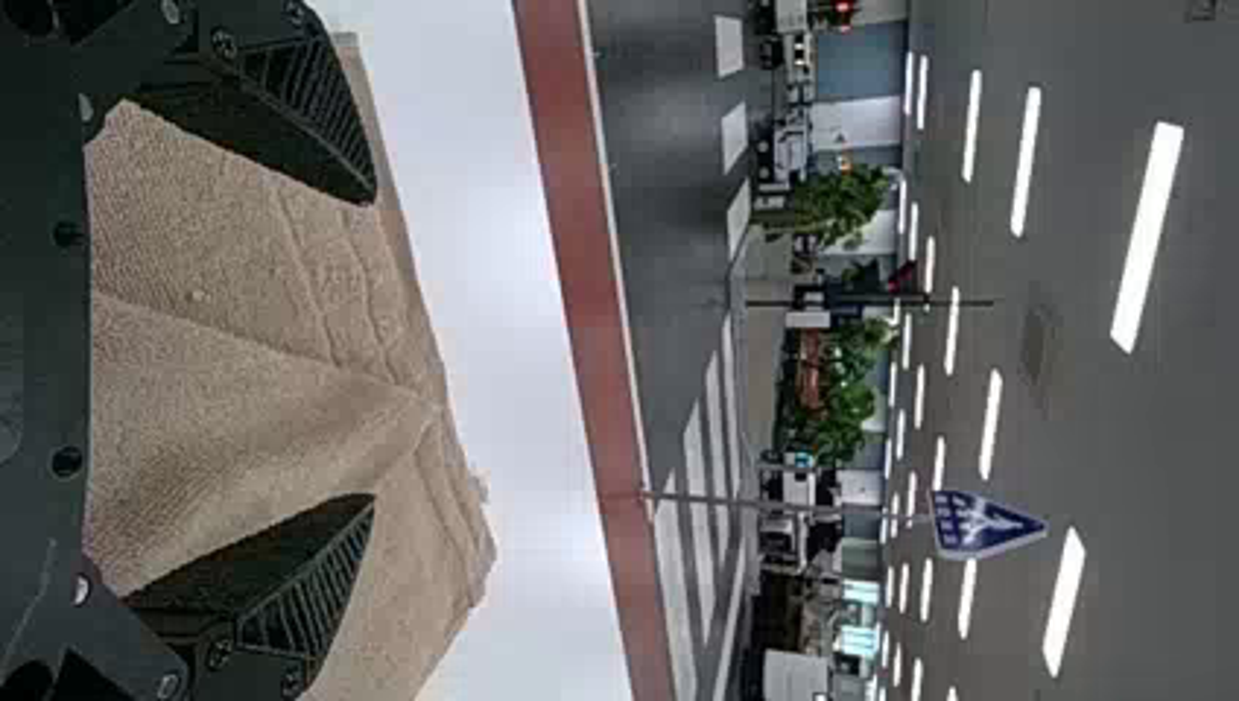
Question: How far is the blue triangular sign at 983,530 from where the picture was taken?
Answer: Approx. 3.02m

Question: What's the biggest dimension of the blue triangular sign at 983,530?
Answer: Approx. 0.50m

